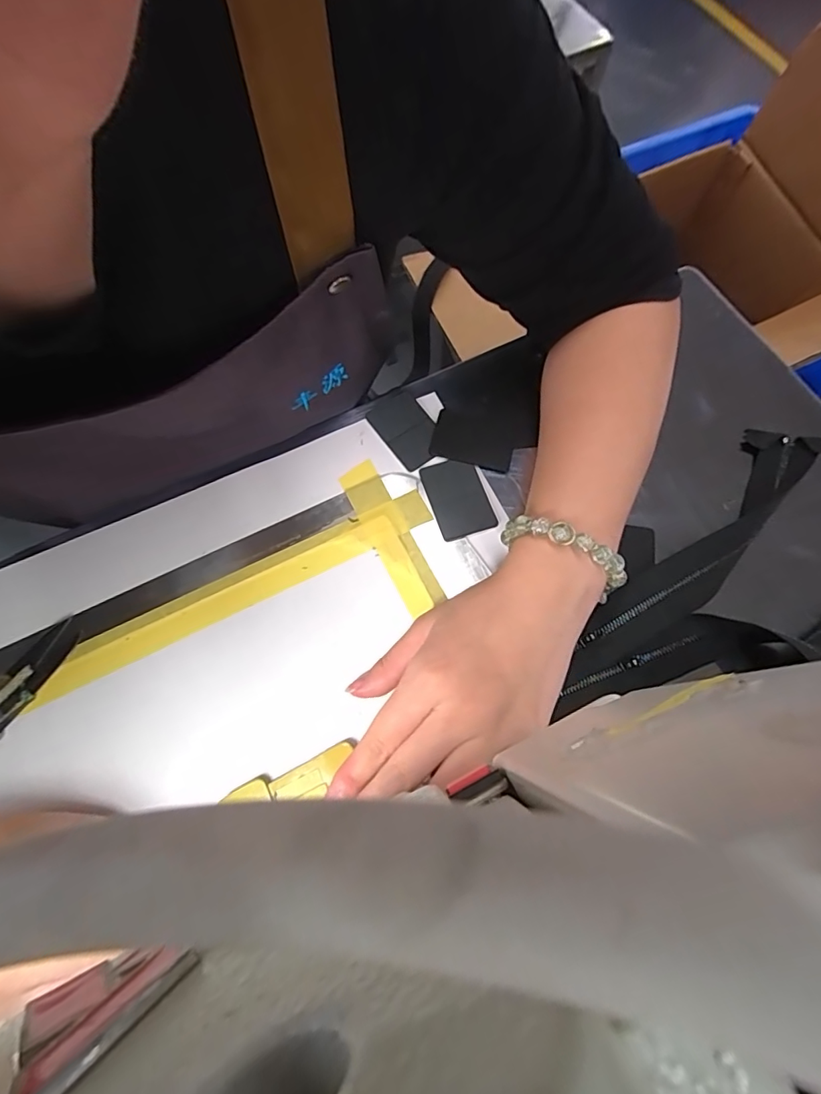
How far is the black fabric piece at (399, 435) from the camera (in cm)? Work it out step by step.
Edge pixels: (380, 398), (428, 461)
True size ≈ 5.2 cm
Size in pixels = sqrt((428 - 380)^2 + (461 - 398)^2) = 79 px
Focal length ≈ 490 px
Depth = focal length * true size / size in pixels = 490 * 5.2 / 79 = 32.3 cm
